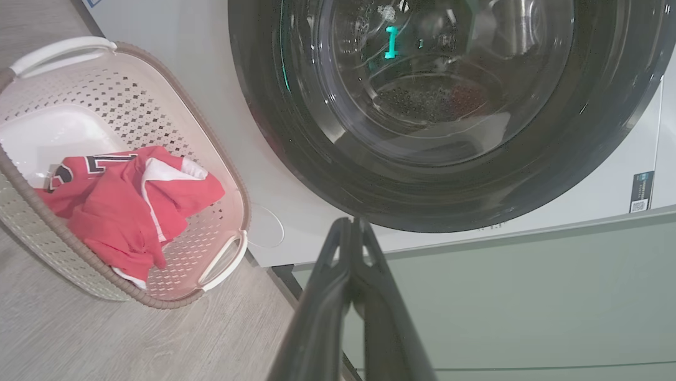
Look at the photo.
(1) how far away is the door near column 616, row 99 from point column 271, row 65
Solution: It's about 42.2 centimetres.
(2) Tell me the distance from the camera to the door near column 616, row 99.
Solution: I'd estimate 32.2 centimetres.
(3) Can you tell how far point column 96, row 312 is from the camera?
Solution: That's 43.1 centimetres.
(4) What's the depth to point column 271, row 65?
Solution: Maybe 42.1 centimetres.
(5) the depth at point column 88, row 83?
Solution: It's about 43.0 centimetres away.
